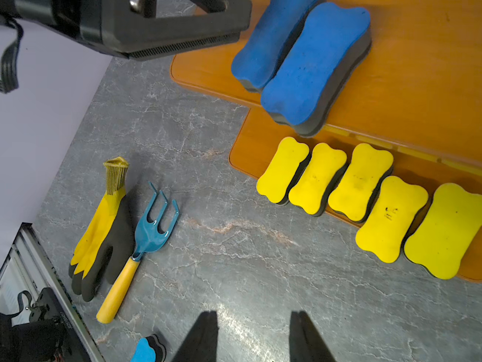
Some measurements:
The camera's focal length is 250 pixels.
**Question:** Measure the width of the blue eraser seen at 331,46 from the image.
A) 3.7cm
B) 2.5cm
**Answer:** A

**Question:** quick check: the yellow glove or the yellow eraser seen at 459,211 closer to cam?
A) the yellow eraser
B) the yellow glove
**Answer:** A

**Question:** What is the depth value of the blue eraser seen at 331,46?
A) 29.0cm
B) 14.0cm
**Answer:** B

**Question:** What's the span of the yellow eraser seen at 459,211 along its longest direction?
A) 10.3cm
B) 6.8cm
C) 4.5cm
**Answer:** B

**Question:** The yellow glove seen at 106,243 and the blue eraser seen at 331,46: distance?
A) 158.7cm
B) 80.6cm
C) 41.0cm
**Answer:** C

